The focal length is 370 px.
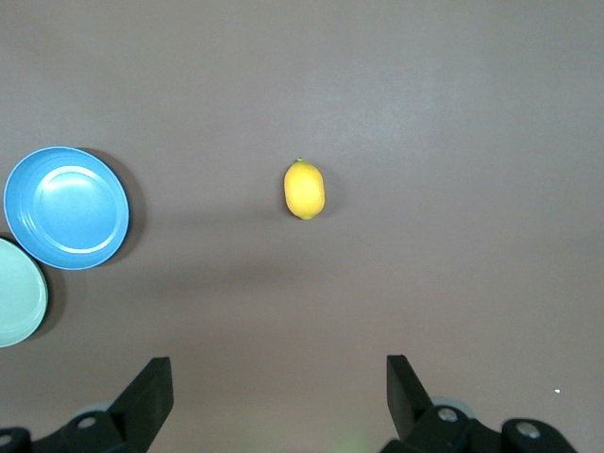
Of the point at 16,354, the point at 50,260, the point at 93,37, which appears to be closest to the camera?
the point at 93,37

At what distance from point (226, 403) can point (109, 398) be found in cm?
21.4

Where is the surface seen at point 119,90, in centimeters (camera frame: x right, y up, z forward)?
(-28.7, 21.4, 56.1)

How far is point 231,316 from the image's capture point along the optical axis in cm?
62.8

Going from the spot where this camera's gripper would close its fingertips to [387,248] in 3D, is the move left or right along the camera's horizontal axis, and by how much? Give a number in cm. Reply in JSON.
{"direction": "right", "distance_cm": 14.7}

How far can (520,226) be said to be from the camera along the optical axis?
1.942 feet

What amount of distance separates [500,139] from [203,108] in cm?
46.6

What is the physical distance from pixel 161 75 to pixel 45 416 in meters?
0.647

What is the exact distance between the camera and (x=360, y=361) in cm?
64.1

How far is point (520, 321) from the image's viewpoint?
0.622 m

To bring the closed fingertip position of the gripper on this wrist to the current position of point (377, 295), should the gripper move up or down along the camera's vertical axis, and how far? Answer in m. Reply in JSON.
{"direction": "down", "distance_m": 0.055}

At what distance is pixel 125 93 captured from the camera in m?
0.562

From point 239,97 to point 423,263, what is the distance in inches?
15.67

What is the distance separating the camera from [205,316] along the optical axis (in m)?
0.629

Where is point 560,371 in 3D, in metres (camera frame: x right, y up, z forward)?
(0.452, -0.254, 0.639)

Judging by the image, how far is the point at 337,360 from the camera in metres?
0.640

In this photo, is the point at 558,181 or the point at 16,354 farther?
the point at 16,354

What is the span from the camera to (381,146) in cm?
57.2

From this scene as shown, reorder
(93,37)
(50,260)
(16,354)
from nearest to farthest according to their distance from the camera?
(93,37), (50,260), (16,354)

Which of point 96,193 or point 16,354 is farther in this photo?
point 16,354

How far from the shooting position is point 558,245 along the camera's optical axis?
0.597 metres

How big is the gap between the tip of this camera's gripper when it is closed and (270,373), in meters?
0.525

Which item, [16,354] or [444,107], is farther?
[16,354]

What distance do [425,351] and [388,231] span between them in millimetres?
226

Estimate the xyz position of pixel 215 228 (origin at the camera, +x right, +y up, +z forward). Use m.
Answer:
(-0.146, -0.001, 0.600)

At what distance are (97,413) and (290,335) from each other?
543 millimetres

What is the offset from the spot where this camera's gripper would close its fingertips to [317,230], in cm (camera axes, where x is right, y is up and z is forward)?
(3.2, 5.5, 43.5)
